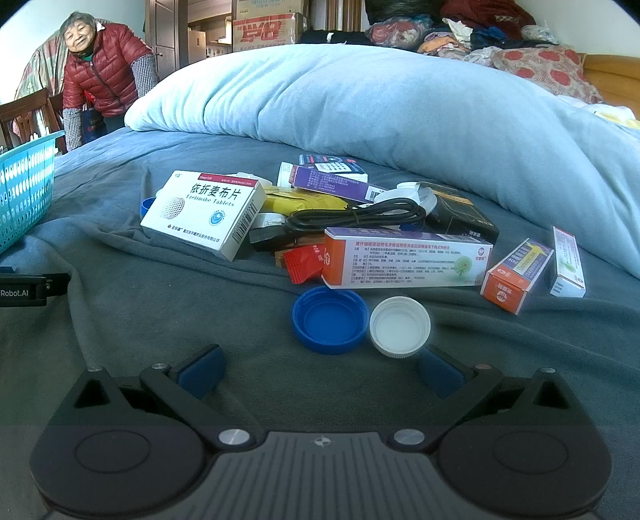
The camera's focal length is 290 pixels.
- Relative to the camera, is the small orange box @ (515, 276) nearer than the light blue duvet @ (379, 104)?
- Yes.
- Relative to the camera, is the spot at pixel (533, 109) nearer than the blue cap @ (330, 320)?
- No.
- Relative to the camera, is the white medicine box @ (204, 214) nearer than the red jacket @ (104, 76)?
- Yes.
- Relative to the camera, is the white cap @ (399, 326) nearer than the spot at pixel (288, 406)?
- No.
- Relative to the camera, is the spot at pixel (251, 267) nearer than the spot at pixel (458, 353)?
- No.
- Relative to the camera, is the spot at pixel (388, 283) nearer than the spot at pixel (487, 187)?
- Yes.
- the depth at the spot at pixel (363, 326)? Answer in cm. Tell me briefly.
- Somewhere near 14.5 cm.
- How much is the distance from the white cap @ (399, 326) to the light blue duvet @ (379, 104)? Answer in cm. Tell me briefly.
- Roughly 31.5 cm in a straight line.
